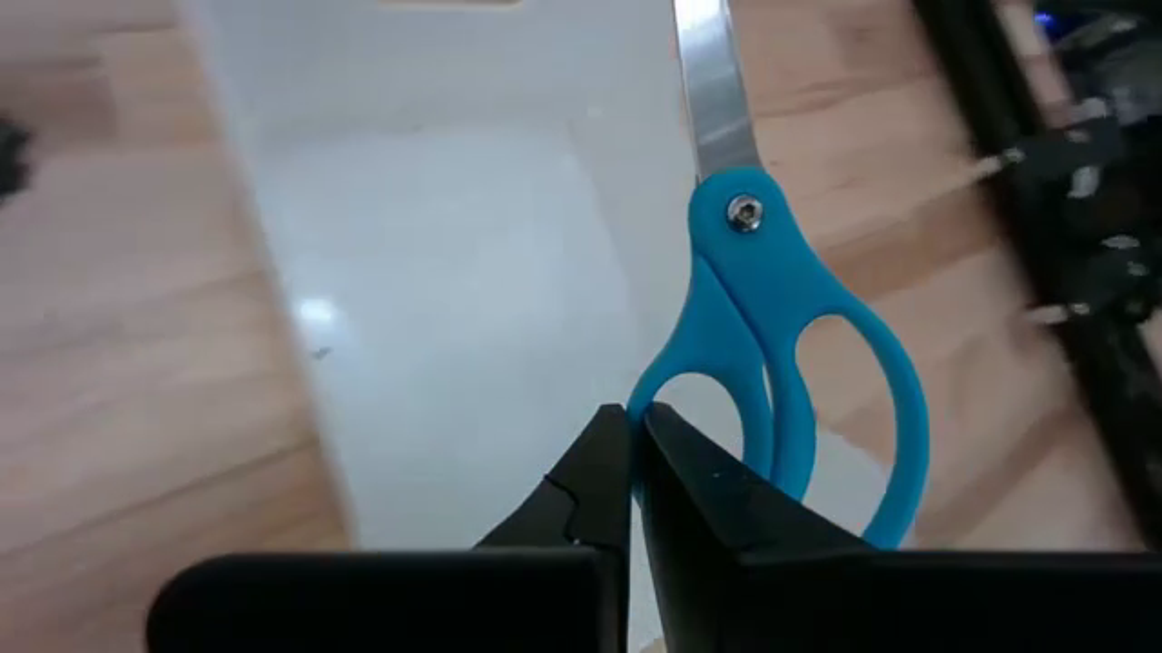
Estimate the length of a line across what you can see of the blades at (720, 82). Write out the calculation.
True span ≈ 1.1 cm
Edges: (683, 90), (742, 78)
Span in pixels = √((742 − 683)² + (90 − 78)²) = 60 px
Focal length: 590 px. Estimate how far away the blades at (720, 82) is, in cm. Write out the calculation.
Depth = focal length × true span ÷ span in pixels = 590 × 1.1 ÷ 60 = 10.8 cm
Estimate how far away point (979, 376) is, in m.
0.346
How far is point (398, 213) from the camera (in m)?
0.199
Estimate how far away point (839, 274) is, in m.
0.307
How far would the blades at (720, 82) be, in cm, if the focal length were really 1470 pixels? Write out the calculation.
Depth = focal length × true span ÷ span in pixels = 1470 × 1.1 ÷ 60 = 27.0 cm
